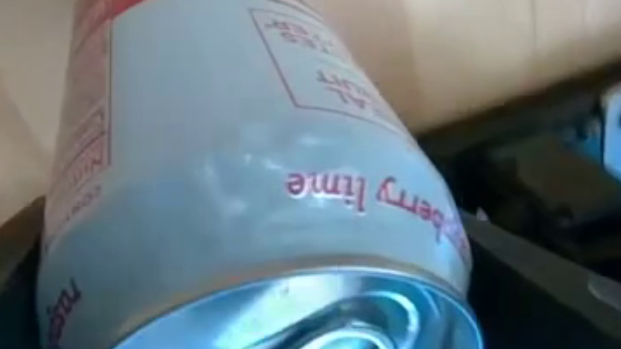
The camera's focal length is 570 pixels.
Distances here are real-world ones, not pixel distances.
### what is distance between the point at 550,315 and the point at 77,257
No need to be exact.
2 inches

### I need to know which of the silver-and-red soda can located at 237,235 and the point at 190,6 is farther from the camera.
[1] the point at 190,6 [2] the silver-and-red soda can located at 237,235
1

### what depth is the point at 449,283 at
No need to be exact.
3 inches

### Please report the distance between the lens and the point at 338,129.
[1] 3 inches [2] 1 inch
1

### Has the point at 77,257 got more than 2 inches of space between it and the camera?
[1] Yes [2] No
1

